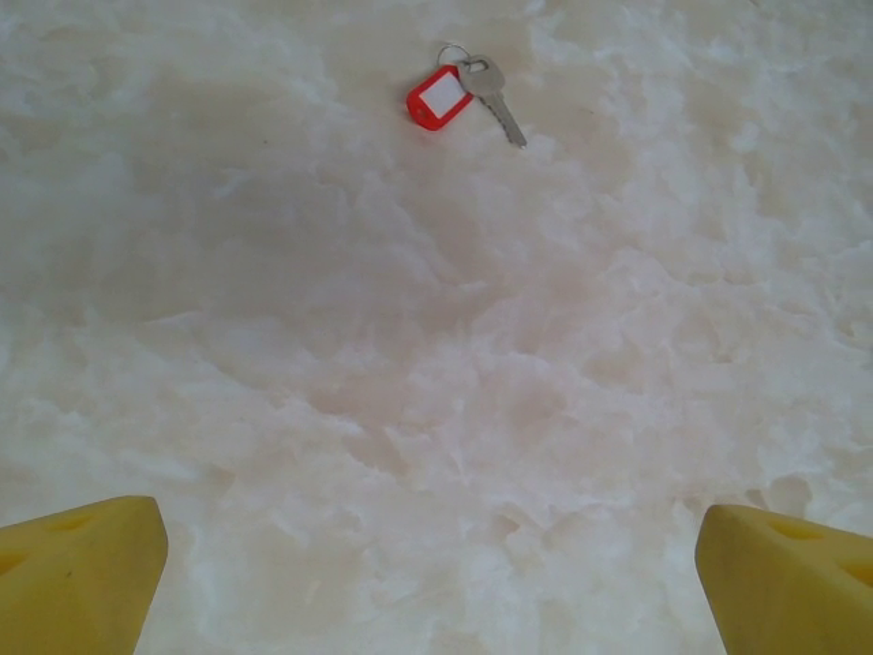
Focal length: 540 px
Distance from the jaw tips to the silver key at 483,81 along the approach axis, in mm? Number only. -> 235
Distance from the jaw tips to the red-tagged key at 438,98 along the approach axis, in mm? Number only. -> 216
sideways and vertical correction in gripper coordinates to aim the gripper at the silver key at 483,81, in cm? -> 2.6 to the right / 6.7 up
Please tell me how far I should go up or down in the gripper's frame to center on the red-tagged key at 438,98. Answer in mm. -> 60 up
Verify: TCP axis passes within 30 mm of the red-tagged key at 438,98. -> No.
